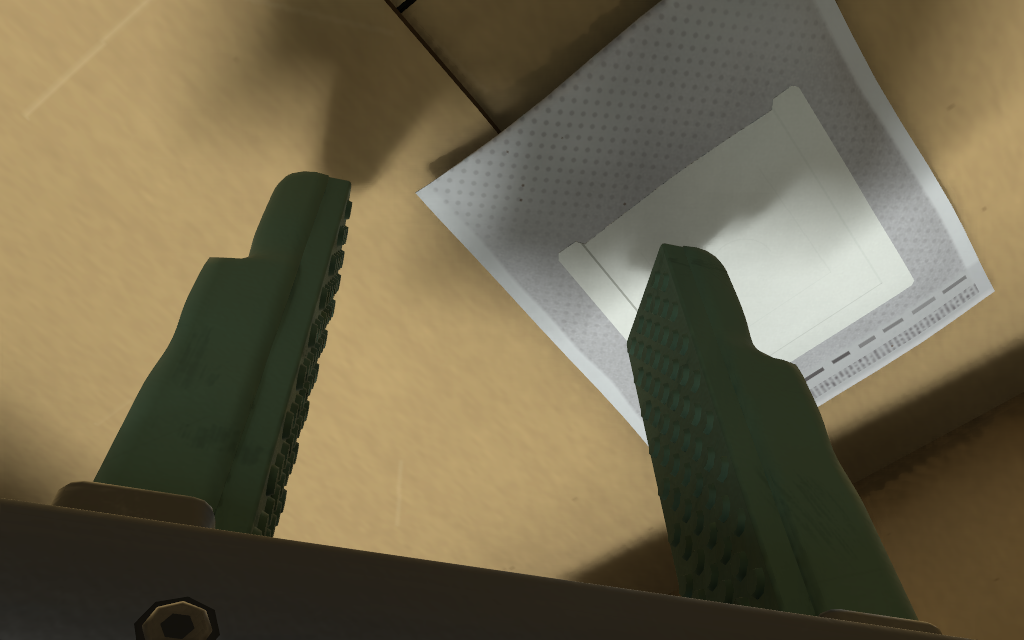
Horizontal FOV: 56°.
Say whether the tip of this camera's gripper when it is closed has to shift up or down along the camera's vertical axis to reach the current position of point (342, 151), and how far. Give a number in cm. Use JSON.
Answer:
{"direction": "up", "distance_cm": 2.1}

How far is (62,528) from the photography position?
0.06 metres

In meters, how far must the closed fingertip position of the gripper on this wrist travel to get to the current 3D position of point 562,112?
0.03

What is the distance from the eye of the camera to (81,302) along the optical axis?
18.0 centimetres

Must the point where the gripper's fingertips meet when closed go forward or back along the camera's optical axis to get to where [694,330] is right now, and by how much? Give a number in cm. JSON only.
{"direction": "back", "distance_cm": 2.4}

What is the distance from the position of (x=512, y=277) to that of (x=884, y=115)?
71mm

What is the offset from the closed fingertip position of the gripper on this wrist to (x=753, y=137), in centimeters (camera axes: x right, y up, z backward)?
(4.4, 2.3, -1.2)

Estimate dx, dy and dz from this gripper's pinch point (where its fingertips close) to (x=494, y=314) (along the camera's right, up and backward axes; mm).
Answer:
(-1, -7, -33)

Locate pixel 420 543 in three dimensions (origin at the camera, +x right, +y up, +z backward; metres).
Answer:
(-0.021, -0.050, -0.216)

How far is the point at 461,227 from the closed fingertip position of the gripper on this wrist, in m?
0.02

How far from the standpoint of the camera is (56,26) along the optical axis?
0.15m

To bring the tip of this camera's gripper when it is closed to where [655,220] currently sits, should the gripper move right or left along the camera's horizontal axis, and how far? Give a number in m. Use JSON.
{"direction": "right", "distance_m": 0.028}

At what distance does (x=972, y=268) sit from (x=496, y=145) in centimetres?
9.8

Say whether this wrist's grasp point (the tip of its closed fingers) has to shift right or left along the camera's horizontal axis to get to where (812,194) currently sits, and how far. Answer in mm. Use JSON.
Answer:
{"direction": "right", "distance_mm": 56}

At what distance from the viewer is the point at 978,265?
187 millimetres

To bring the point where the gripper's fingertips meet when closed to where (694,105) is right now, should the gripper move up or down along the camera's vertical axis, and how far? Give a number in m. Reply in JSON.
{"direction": "up", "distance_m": 0.027}

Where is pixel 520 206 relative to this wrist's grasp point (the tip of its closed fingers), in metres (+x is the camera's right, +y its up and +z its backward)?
(0.004, 0.011, -0.015)

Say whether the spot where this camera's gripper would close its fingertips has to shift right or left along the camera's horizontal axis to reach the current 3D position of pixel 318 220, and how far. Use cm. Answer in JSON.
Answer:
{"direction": "left", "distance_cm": 2.4}

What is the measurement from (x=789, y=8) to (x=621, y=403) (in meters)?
0.08

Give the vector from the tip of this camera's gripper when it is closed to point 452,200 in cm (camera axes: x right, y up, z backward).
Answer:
(-0.8, 1.2, -1.3)
